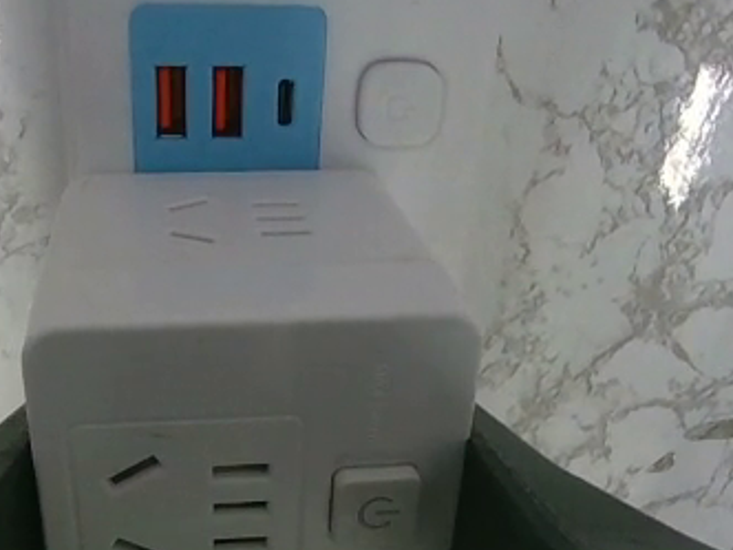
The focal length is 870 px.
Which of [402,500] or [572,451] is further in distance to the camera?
[572,451]

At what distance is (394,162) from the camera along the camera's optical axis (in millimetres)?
163

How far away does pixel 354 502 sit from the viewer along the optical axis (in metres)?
0.118

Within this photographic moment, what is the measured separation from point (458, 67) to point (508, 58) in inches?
1.51

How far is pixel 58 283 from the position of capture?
4.33 inches

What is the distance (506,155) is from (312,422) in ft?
0.362

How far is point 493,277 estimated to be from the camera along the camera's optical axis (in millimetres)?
217

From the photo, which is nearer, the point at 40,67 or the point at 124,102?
the point at 124,102

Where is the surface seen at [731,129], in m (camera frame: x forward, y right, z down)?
(0.216, 0.086, -0.034)

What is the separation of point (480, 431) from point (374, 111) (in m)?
0.063

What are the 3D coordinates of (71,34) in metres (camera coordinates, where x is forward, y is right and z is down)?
(0.139, -0.048, -0.040)

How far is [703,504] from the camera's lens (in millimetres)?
269

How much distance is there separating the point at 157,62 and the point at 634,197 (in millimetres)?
125

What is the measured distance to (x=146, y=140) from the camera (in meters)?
0.148

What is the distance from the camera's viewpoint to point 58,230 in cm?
12.5

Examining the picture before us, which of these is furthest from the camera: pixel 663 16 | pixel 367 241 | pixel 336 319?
pixel 663 16

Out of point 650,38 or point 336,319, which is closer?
point 336,319

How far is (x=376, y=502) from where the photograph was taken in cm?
11.9

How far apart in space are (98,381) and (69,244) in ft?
0.088

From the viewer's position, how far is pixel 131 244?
12.2 centimetres

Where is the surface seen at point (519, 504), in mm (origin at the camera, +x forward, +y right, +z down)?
(97, 17, 25)

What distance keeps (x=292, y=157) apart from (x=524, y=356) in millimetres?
100

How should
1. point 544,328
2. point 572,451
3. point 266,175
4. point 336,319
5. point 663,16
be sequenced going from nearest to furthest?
1. point 336,319
2. point 266,175
3. point 663,16
4. point 544,328
5. point 572,451
